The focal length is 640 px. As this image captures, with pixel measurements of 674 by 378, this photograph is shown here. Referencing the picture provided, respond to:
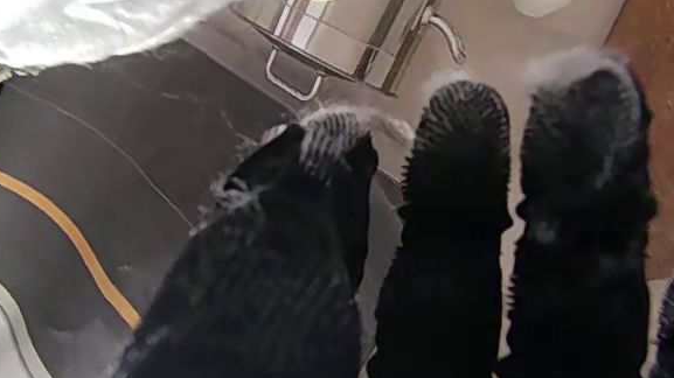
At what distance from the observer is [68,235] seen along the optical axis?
0.93 metres

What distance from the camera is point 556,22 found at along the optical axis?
470 mm

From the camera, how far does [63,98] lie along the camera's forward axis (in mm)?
945

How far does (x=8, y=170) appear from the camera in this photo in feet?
3.41

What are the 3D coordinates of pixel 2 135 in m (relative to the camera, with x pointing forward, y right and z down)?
(1.053, -0.519, -0.084)

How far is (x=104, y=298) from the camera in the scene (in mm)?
863

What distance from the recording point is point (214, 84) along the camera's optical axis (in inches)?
29.04

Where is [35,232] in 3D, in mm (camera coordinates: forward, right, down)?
(994, -442, 65)

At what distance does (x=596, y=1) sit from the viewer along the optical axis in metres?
0.45

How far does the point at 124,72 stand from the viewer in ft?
2.81

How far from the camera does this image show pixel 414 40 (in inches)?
21.92
